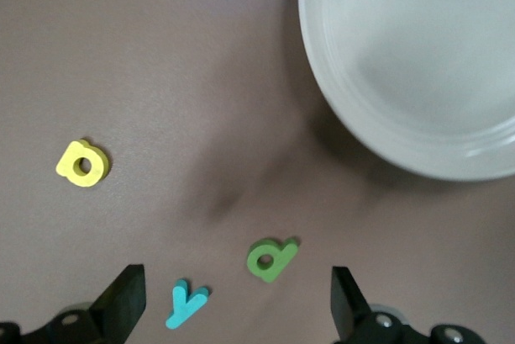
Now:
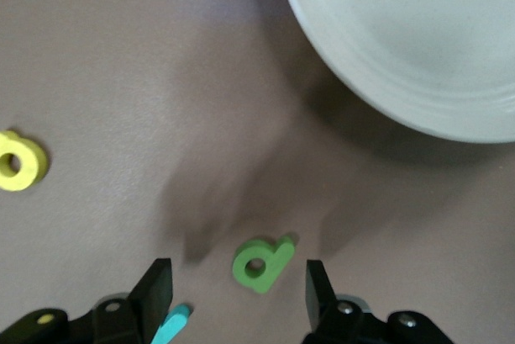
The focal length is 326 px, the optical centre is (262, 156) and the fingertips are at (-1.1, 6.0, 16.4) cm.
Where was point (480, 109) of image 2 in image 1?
[452, 151]
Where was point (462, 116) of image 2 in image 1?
[436, 156]
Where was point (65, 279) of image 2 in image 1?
[113, 257]
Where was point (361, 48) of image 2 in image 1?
[361, 95]
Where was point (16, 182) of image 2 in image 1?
[86, 180]
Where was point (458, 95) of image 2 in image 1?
[435, 138]
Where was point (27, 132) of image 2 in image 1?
[96, 141]
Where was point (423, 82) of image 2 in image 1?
[409, 126]
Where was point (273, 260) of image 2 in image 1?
[280, 257]
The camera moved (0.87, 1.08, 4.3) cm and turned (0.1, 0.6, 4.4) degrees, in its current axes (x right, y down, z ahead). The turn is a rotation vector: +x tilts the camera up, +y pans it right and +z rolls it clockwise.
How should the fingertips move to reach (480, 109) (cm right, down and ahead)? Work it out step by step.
Same point in image 1: (452, 151)
Lens distortion: small
Without the rotation = (452, 151) rotated by (-0.1, -0.6, -4.4) degrees = (447, 137)
Disparity in x = 447 - 480 = -33 px
Pixels from centre = 447 - 262 = 185 px
Depth = (focal length × move right - pixels from centre × move ahead) / disparity = (326 × 0.87 - 185 × 4.3) / (-33) = (283.62 - 795.5) / (-33) = -511.88 / (-33) = 15.5 cm
Right of the camera = (x - centre x) × depth / focal length = (480 - 262) × 15.5 / 326 = 10.4 cm
Down from the camera = (y - centre y) × depth / focal length = (109 - 156) × 15.5 / 326 = -2.2 cm
Offset = (right, down, depth) - fingertips = (10.4, -2.2, 15.5) - (-1.1, 6.0, 16.4) = (11.5, -8.2, -0.9) cm
Would the fingertips close on that exact spot? no
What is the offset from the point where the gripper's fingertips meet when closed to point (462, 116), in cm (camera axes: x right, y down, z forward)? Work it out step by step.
Same point in image 1: (436, 156)
Lens distortion: small
Without the rotation = (436, 156) rotated by (-0.1, -0.6, -4.4) degrees = (431, 143)
Disparity in x = 431 - 462 = -31 px
Pixels from centre = 431 - 262 = 169 px
Depth = (focal length × move right - pixels from centre × move ahead) / disparity = (326 × 0.87 - 169 × 4.3) / (-31) = (283.62 - 726.7) / (-31) = -443.08 / (-31) = 14.3 cm
Right of the camera = (x - centre x) × depth / focal length = (462 - 262) × 14.3 / 326 = 8.8 cm
Down from the camera = (y - centre y) × depth / focal length = (116 - 156) × 14.3 / 326 = -1.8 cm
Offset = (right, down, depth) - fingertips = (8.8, -1.8, 14.3) - (-1.1, 6.0, 16.4) = (9.9, -7.8, -2.1) cm
Would the fingertips close on that exact spot? no
